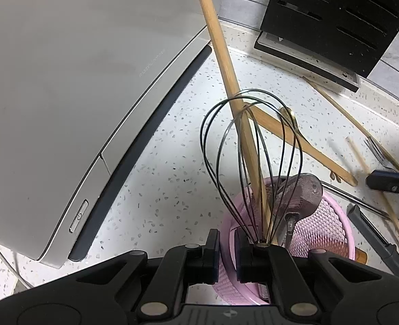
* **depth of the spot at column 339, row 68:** 31.8 cm.
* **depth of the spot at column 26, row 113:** 10.1 cm.
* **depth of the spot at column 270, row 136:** 30.2 cm.
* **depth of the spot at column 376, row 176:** 23.8 cm.
